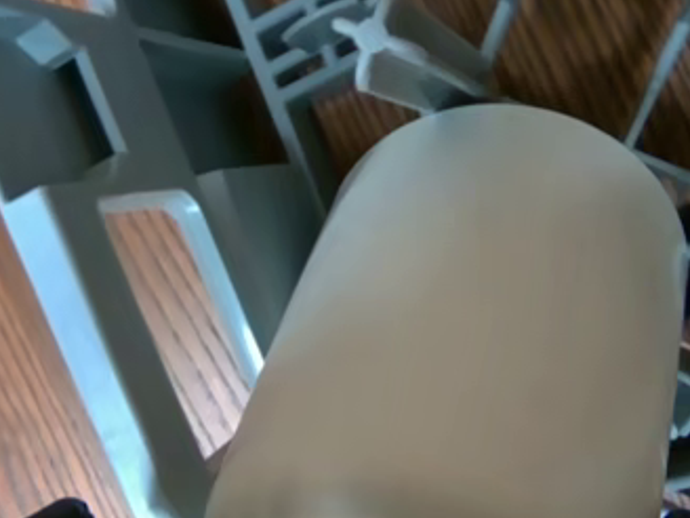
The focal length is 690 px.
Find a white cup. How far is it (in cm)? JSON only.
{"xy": [432, 514], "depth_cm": 7.6}
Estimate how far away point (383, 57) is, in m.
0.090
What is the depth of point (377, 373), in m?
0.087
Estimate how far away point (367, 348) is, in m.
0.090
